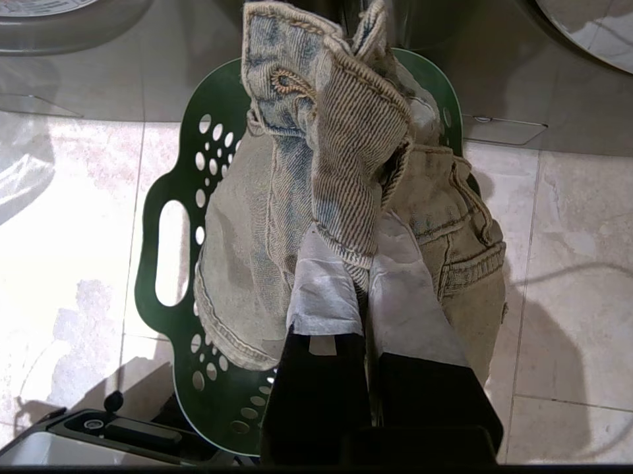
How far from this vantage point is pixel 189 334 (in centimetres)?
44.5

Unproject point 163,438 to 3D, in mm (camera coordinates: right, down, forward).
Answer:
(-191, 253, 526)

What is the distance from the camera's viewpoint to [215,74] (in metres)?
0.429

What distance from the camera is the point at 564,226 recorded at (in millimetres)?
656

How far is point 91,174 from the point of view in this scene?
783 mm

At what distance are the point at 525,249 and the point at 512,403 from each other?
246mm

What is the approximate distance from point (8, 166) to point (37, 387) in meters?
0.426

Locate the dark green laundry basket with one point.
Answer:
(150, 198)

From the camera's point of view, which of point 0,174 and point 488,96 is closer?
point 488,96

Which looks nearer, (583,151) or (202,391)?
(202,391)

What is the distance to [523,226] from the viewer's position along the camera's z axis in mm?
666

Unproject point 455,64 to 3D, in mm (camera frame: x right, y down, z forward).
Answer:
(137, -172, 415)

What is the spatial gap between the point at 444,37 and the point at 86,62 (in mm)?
424

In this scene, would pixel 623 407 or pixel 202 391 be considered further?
pixel 623 407

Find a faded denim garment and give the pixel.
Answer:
[349, 152]

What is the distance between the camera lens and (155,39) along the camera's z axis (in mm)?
454

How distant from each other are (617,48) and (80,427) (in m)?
0.681

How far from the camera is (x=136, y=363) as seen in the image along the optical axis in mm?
764

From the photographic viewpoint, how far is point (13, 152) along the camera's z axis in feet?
2.651
